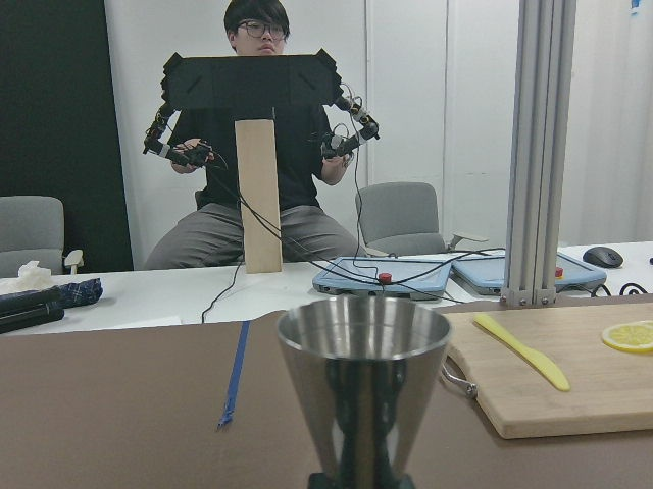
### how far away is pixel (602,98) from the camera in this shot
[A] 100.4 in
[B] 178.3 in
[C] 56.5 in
A

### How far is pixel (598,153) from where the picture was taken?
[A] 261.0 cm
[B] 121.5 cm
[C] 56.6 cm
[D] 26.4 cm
A

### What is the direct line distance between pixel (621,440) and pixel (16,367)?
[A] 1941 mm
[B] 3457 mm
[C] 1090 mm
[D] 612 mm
D

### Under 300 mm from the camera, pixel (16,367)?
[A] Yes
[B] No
B

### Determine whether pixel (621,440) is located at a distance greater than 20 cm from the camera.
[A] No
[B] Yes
B

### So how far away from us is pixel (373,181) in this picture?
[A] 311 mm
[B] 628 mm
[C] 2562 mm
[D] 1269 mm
C

